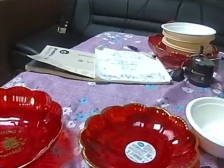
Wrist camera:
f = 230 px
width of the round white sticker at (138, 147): 0.045m.
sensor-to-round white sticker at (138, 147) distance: 0.318m.
